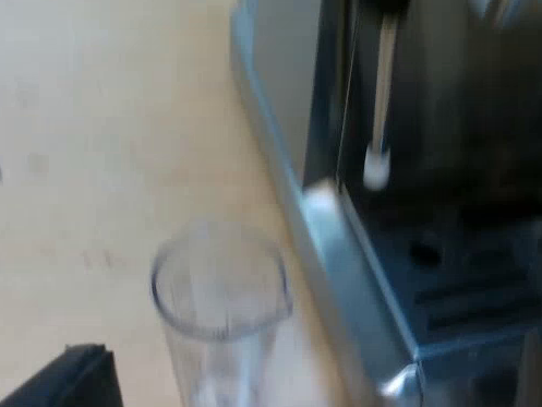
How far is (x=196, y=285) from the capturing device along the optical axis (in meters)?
0.304

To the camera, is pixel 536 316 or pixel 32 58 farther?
pixel 32 58

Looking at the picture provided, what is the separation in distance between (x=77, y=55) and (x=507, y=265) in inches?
13.89

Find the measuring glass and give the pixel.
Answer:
(220, 320)

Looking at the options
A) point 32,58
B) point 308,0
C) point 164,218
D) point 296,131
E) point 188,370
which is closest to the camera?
point 188,370

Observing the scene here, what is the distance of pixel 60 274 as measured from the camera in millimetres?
389

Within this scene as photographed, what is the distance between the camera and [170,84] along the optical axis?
50.2cm

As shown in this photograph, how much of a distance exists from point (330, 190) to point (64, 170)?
183 mm

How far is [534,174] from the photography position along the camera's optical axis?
38.1 centimetres

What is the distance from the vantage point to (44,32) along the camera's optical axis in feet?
1.746

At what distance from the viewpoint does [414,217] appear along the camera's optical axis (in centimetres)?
35.5

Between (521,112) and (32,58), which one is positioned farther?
(32,58)

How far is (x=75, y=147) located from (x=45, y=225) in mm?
67

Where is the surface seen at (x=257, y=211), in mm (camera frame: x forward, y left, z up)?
(427, 8, -5)

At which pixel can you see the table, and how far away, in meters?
(53, 123), 0.468 meters

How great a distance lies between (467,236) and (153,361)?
0.181m

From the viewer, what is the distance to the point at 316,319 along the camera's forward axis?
37.6 centimetres

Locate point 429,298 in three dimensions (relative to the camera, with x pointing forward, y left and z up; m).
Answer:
(0.321, -0.078, -0.047)

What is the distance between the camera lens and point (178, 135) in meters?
0.467
